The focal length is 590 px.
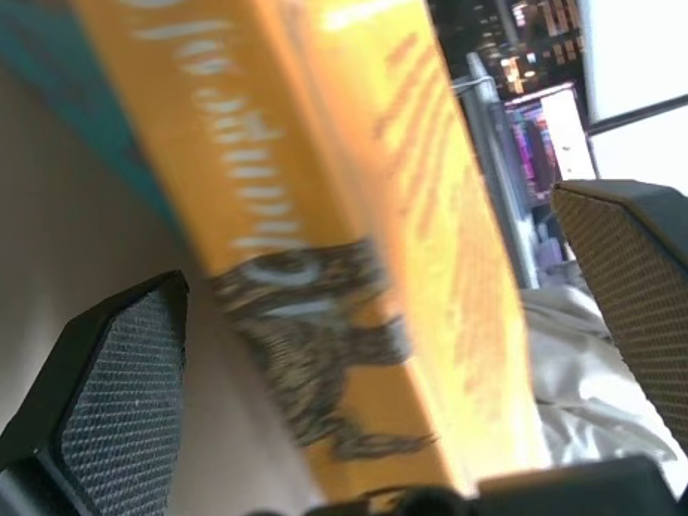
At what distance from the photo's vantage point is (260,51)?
0.238 ft

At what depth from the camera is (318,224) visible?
0.267ft

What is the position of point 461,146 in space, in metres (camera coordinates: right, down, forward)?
(0.036, -0.034, 0.180)

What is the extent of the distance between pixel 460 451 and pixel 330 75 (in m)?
0.069

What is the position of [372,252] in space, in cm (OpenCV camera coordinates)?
(0.4, -0.1, 8.5)

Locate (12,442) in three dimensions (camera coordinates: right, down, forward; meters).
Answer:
(-0.038, 0.021, 0.066)

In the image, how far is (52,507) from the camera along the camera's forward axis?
6.6cm

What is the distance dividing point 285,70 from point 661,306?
0.186 feet

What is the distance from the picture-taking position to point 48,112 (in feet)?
0.367

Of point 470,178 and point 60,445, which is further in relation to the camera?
point 470,178

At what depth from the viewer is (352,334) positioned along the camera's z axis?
89 mm

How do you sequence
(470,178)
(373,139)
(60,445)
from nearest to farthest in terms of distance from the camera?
(60,445) → (373,139) → (470,178)

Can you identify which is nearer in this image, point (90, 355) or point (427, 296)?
point (90, 355)

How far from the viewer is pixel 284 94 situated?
0.243 feet

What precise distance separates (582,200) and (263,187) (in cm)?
5.3

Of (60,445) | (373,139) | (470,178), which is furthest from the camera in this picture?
(470,178)

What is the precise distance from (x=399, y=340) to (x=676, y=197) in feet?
0.143

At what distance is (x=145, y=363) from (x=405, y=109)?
0.262 ft

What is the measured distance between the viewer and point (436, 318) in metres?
0.113

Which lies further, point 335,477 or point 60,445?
point 335,477

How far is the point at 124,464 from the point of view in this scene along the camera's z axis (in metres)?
0.078

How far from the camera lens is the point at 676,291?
2.85 inches
